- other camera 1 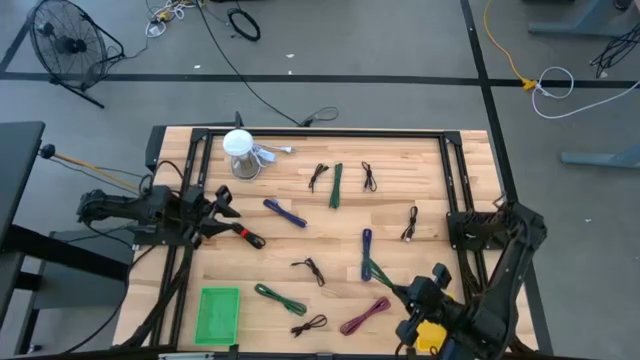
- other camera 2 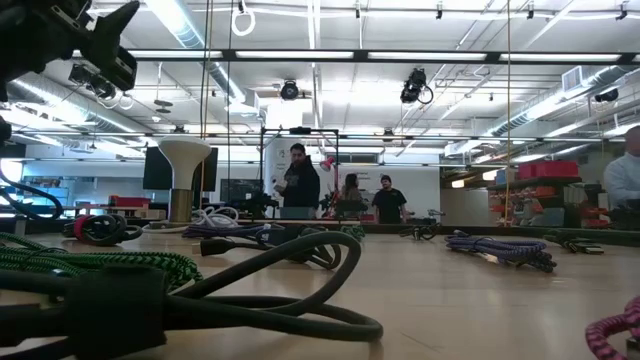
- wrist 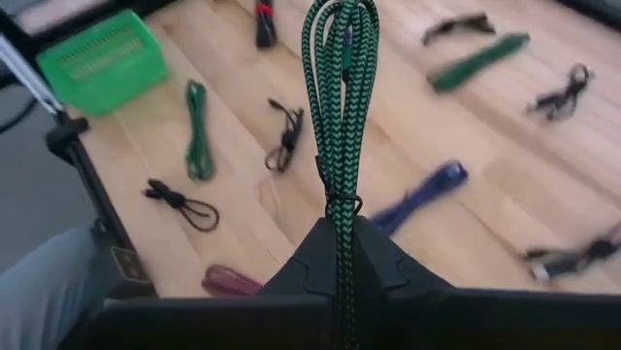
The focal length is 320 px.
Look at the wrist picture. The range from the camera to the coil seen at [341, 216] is 99 millimeters.
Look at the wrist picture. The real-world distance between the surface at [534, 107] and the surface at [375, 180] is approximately 239 millimeters.
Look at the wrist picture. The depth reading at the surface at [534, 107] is 412 millimeters.
